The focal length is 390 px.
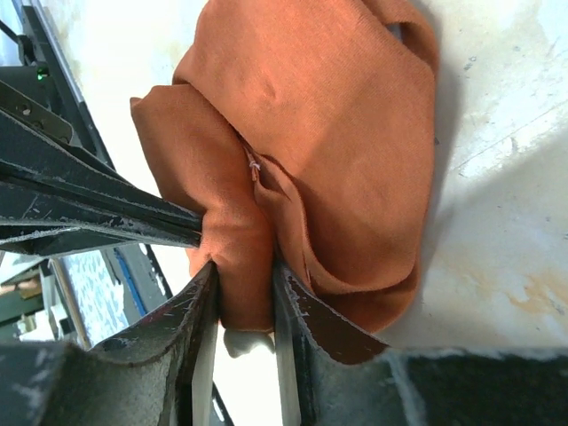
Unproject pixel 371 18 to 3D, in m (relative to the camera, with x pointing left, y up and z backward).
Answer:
(-0.019, 0.042, -0.084)

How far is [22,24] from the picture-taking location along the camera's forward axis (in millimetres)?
380

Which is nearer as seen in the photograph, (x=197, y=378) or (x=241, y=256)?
(x=197, y=378)

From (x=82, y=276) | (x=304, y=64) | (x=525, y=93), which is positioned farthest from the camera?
(x=82, y=276)

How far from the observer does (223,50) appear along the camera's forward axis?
12.1cm

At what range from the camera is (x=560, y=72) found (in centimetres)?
7.2

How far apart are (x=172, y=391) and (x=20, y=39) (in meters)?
0.43

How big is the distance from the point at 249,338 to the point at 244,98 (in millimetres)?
82

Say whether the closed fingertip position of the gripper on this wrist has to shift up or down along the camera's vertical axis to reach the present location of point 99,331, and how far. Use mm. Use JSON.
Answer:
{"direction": "down", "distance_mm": 135}

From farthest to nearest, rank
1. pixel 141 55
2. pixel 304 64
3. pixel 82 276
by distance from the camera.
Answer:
pixel 82 276 > pixel 141 55 > pixel 304 64

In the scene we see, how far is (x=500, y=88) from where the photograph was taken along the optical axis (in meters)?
0.08

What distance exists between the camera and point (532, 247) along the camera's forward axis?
8.3cm

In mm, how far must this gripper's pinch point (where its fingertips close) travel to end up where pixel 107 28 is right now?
188

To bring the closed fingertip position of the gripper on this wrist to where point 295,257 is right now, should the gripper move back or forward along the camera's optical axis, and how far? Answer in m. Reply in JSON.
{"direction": "back", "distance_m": 0.024}

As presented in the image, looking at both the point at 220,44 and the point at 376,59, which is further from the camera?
the point at 220,44

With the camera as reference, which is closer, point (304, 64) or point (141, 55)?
point (304, 64)

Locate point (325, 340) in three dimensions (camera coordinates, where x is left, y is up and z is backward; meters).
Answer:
(-0.008, -0.026, -0.078)

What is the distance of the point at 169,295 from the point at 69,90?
215 mm

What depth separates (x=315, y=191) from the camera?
4.59 inches

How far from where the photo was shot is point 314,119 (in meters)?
0.10

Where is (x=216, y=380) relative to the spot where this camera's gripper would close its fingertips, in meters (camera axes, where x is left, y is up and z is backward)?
(0.028, -0.084, -0.090)

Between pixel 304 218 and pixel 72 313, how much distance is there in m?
0.63

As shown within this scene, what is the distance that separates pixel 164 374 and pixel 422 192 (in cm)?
6.9

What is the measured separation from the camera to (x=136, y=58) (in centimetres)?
21.0

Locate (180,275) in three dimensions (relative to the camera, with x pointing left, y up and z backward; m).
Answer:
(0.066, -0.040, -0.241)

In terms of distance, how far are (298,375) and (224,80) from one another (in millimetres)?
92

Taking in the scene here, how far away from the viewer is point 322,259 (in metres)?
0.12
